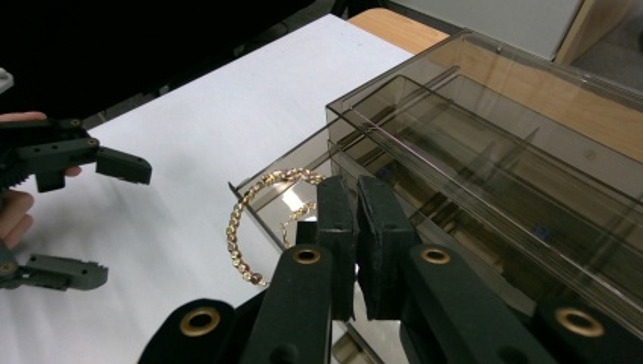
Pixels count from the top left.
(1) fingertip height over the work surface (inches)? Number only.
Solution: 5.7
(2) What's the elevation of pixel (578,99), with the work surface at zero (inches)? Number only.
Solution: 3.5
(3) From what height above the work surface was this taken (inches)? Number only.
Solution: 9.3
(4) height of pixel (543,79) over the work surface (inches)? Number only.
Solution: 3.7
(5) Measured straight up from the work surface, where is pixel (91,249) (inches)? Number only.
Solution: 0.0
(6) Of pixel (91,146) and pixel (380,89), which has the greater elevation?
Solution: pixel (380,89)
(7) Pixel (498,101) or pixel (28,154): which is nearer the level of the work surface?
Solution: pixel (498,101)
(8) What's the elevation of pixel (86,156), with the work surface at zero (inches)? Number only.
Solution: 2.6
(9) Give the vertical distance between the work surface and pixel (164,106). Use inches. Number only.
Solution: 0.0
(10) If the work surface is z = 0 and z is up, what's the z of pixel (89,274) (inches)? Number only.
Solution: 2.4
